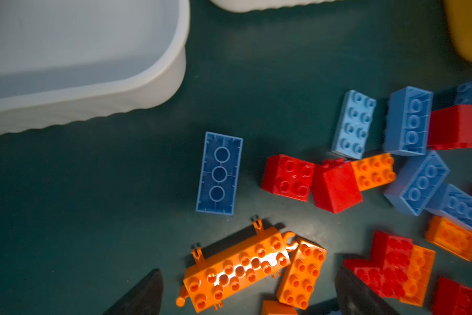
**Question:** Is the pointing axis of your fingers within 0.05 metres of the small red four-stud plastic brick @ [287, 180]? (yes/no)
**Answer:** Yes

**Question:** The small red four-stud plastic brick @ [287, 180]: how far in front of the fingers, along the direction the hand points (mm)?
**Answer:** 63

